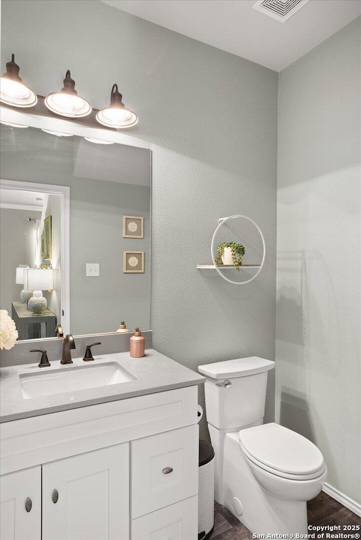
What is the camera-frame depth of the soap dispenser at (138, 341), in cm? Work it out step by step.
Edges: (137, 327), (137, 358)
True span across the line of sight ≈ 15.6 cm
Span in pixels = 358 - 327 = 31 px
Focal length ≈ 350 px
Depth = focal length × true span / span in pixels = 350 × 15.6 / 31 = 176.1 cm
